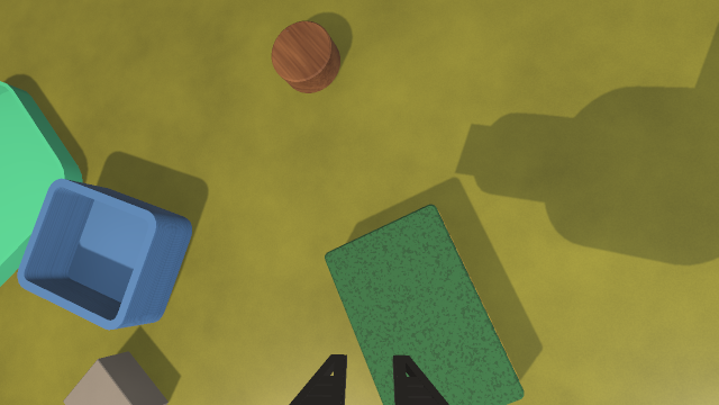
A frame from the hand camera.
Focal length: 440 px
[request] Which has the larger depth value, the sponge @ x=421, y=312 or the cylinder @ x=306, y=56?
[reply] The cylinder.
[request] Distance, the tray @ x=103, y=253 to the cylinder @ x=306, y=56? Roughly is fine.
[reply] 20 centimetres.
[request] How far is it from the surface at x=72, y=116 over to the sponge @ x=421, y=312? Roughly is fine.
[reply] 31 centimetres.
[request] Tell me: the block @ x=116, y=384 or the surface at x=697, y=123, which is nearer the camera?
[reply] The surface at x=697, y=123.
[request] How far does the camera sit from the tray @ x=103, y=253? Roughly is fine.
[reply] 32 centimetres.
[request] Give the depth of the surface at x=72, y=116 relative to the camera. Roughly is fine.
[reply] 35 centimetres.
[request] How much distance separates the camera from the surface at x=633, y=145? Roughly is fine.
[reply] 24 centimetres.
